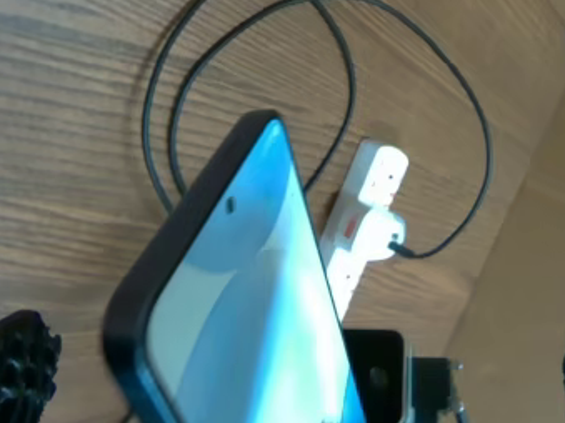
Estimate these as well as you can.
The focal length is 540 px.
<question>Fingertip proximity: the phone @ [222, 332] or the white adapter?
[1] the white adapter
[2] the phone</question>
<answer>2</answer>
